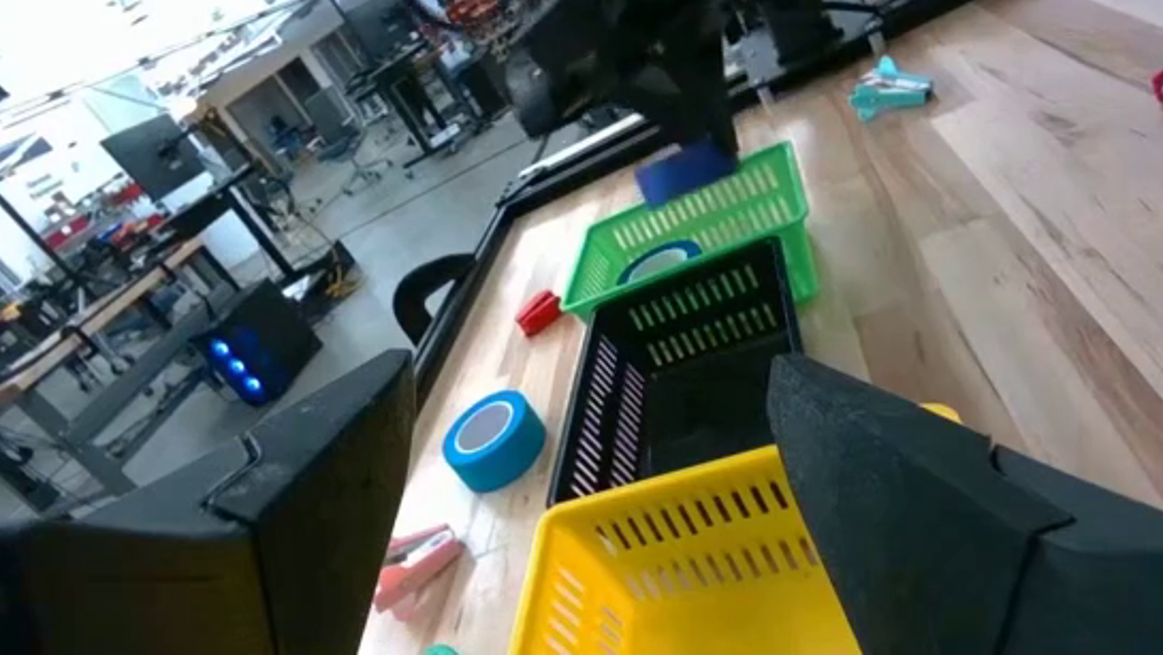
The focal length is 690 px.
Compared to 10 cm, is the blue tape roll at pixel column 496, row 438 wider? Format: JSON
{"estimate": false}
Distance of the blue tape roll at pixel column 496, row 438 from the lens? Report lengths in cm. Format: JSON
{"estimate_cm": 41}
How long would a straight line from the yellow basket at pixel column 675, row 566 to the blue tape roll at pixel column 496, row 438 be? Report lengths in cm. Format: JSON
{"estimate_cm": 16}
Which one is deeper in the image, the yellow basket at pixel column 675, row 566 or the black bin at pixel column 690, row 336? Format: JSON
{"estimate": "black bin"}
